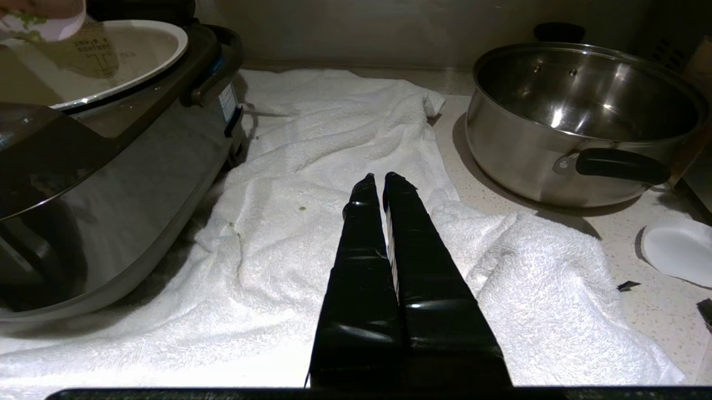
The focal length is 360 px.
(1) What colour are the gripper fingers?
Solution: The gripper fingers are black.
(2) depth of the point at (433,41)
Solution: Along the camera's viewing axis, the point at (433,41) is 60.5 cm out.
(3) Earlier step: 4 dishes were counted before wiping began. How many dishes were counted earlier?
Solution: 4 dishes were counted earlier.
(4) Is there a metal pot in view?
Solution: Yes, on the right.
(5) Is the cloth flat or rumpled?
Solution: The cloth is rumpled, with folds across it.
